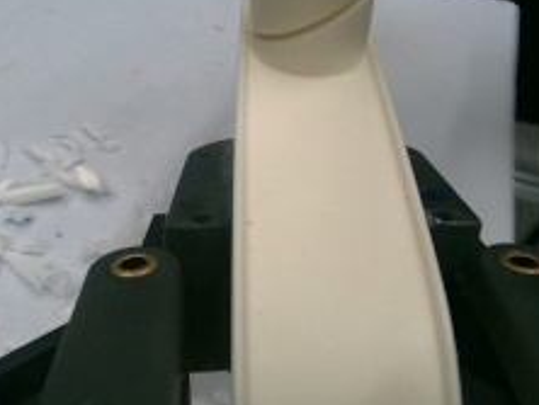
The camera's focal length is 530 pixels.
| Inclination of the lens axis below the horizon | 45° |
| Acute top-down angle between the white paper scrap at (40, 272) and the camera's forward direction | 62° |
